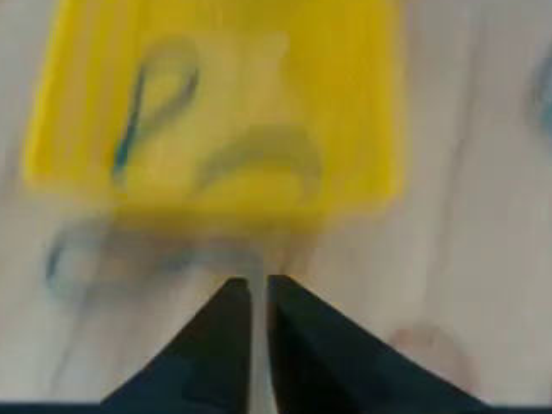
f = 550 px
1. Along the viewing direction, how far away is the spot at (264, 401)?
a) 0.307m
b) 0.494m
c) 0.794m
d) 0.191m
d) 0.191m
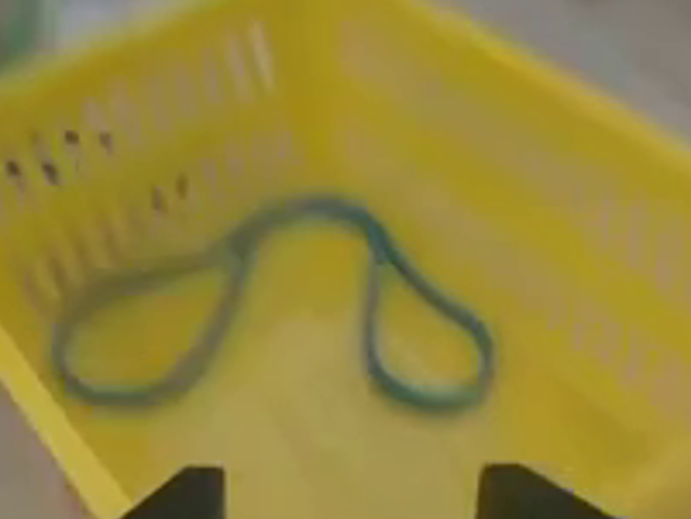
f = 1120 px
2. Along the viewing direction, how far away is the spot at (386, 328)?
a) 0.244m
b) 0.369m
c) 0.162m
a) 0.244m
